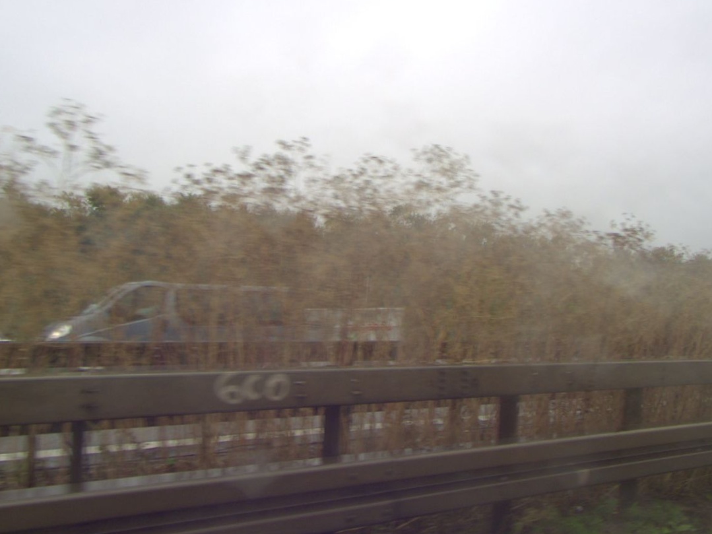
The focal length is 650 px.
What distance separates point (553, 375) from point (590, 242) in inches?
45.7

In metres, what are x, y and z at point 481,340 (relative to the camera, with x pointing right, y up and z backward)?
(0.75, -0.43, -3.97)

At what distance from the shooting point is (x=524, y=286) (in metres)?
4.63

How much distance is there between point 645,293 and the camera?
18.4ft

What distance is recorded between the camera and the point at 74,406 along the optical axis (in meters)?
2.53

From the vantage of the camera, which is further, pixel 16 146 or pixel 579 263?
pixel 579 263

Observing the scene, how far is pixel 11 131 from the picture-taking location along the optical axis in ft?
10.8

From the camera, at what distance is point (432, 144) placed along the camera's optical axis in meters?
4.63

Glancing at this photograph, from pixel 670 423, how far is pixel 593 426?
104 centimetres

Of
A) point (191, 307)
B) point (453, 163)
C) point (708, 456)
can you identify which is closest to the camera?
point (191, 307)

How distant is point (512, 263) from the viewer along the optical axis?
434cm

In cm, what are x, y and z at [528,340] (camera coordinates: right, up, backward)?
(131, -55, -506)

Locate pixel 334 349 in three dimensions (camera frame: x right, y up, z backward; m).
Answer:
(-0.15, -0.57, -4.61)

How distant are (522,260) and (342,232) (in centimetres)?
119

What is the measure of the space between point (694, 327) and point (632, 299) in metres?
1.05

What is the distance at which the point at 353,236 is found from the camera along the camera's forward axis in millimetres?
4157

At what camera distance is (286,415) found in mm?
3797

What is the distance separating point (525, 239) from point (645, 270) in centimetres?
175

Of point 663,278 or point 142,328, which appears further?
point 663,278

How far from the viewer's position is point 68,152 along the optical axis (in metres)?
3.38

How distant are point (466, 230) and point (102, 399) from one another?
2.87 metres

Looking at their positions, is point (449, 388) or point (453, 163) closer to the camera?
point (449, 388)

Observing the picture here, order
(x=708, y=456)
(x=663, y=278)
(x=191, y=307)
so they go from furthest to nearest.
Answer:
(x=663, y=278) > (x=708, y=456) > (x=191, y=307)
